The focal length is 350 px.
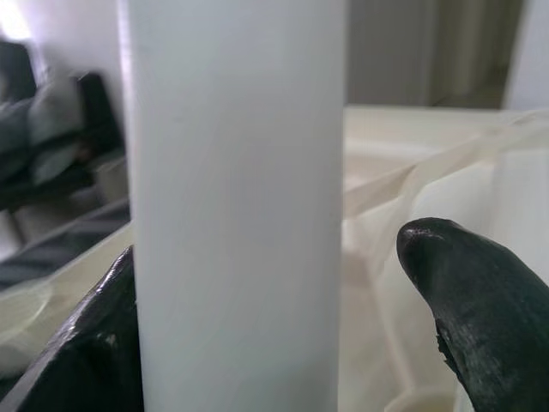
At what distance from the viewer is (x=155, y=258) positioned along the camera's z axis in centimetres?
6.1

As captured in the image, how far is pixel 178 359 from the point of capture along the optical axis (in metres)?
0.06

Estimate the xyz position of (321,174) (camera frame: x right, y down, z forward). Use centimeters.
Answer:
(0.9, -0.5, 6.4)

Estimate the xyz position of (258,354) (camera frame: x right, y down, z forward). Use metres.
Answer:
(-0.003, 0.026, 0.059)

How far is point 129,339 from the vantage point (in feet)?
0.20

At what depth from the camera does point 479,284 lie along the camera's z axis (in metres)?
0.07

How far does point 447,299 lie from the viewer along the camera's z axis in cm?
7.3

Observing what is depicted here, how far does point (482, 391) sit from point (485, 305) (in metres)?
0.02

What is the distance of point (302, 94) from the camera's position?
0.06 meters

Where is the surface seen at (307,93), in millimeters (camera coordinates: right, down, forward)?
(6, -19, 61)

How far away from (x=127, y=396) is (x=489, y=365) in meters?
0.07

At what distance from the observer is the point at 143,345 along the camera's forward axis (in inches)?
2.48

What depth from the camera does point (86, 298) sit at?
0.07 metres

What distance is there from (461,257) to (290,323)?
1.54 inches

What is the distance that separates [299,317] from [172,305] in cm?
2.2

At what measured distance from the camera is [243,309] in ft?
0.19
